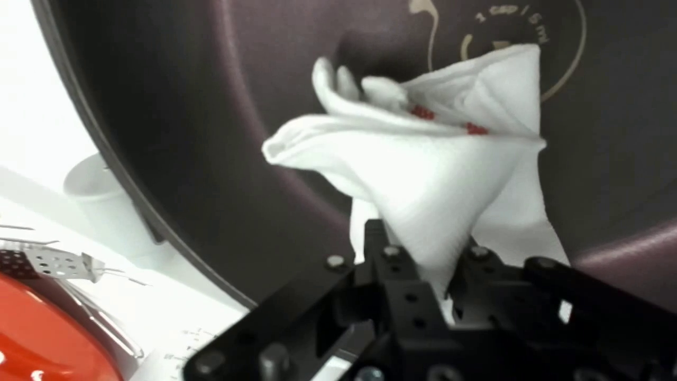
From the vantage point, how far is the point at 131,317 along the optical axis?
1.060 feet

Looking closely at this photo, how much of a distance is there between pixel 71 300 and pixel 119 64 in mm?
274

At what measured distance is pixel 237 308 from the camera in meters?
0.253

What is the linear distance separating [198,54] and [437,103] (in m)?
0.107

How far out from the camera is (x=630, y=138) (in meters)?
0.165

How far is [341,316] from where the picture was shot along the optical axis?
117 mm

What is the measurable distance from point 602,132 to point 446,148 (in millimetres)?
84

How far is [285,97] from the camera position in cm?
18.7

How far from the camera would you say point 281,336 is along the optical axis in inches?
3.58

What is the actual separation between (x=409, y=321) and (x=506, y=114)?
9.7cm

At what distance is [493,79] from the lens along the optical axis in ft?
0.486

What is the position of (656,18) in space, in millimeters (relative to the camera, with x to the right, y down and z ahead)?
(115, -62, 140)

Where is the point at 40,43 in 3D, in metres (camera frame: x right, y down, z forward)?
(-0.155, -0.076, 0.202)

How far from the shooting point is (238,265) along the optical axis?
0.648 feet

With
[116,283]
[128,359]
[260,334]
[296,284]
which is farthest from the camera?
[128,359]

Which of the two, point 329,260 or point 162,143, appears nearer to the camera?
point 329,260

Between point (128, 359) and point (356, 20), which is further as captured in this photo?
point (128, 359)

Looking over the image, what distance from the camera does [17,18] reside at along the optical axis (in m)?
0.196

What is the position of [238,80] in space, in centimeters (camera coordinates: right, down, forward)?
(-4.7, -5.2, 18.4)

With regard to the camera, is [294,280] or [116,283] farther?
[116,283]

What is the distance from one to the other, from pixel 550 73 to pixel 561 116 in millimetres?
20

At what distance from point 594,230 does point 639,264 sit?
24 mm

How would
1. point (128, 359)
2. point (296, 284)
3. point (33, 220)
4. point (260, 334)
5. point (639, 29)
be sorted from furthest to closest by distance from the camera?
point (128, 359)
point (33, 220)
point (639, 29)
point (296, 284)
point (260, 334)
